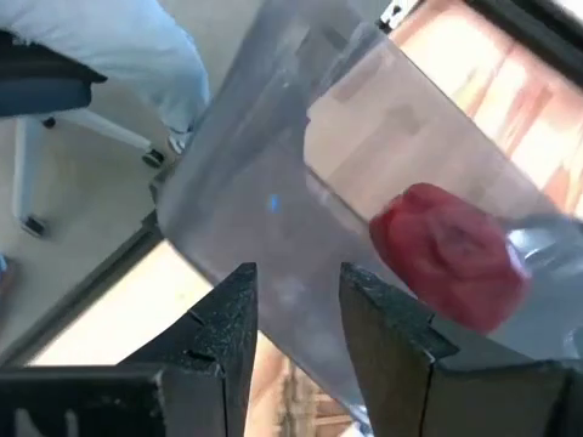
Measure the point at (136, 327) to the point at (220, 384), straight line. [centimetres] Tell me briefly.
Best guess: 26.6 centimeters.
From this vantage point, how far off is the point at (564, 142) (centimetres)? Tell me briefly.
Close to 44.5 centimeters.
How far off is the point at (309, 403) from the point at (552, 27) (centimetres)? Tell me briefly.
Around 51.5 centimeters.
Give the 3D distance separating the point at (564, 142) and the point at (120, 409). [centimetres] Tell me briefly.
About 52.7 centimeters apart.
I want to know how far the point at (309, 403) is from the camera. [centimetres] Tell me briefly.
The point at (309, 403) sits about 29.1 centimeters away.
